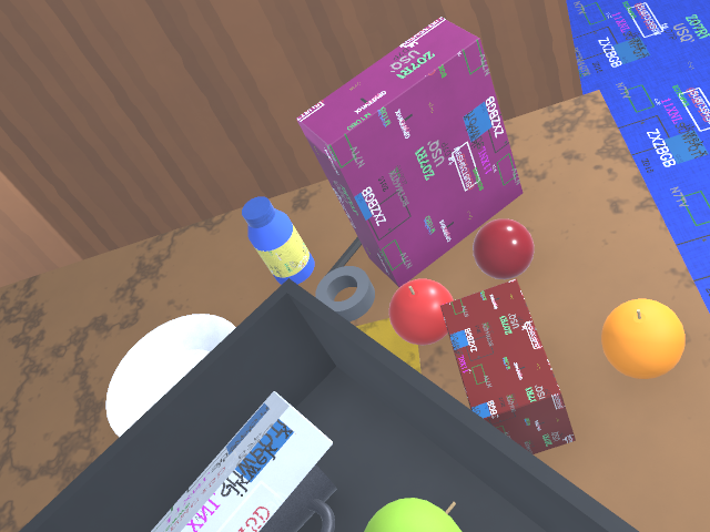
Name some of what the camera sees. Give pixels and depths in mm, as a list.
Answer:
- bottle [277, 241]: 823 mm
- ball [503, 248]: 740 mm
- box [416, 149]: 731 mm

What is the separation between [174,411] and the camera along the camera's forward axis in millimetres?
671

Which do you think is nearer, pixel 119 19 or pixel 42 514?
pixel 42 514

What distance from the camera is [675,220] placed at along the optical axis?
5.296ft

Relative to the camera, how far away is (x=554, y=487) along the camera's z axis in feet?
1.681

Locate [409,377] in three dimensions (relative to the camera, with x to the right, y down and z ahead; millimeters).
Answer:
(40, 81, 601)

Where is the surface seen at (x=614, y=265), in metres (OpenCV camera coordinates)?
(0.236, -0.001, 0.748)

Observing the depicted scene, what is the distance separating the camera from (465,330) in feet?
2.183

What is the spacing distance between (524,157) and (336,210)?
0.693 ft

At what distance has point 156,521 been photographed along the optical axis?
0.712 meters

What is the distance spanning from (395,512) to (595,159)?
1.431ft

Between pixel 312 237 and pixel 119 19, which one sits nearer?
pixel 312 237

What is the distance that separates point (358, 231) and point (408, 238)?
0.052 meters

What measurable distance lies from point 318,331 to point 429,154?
7.34 inches

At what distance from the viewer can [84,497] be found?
0.649 meters

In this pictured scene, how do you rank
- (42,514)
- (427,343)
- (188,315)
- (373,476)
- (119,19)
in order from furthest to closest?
(119,19)
(188,315)
(427,343)
(373,476)
(42,514)

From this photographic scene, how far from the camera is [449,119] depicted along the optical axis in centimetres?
73.3

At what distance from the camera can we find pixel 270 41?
3.334ft
